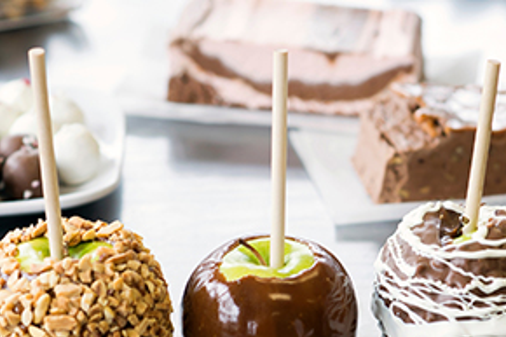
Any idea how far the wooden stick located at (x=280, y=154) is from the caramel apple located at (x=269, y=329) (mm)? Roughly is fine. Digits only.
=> 77
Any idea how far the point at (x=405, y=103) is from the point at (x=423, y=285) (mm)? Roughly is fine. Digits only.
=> 286
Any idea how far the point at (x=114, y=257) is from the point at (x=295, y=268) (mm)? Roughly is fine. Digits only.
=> 81
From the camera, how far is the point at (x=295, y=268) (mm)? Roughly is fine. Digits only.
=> 656
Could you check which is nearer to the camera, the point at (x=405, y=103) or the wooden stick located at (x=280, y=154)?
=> wooden stick located at (x=280, y=154)
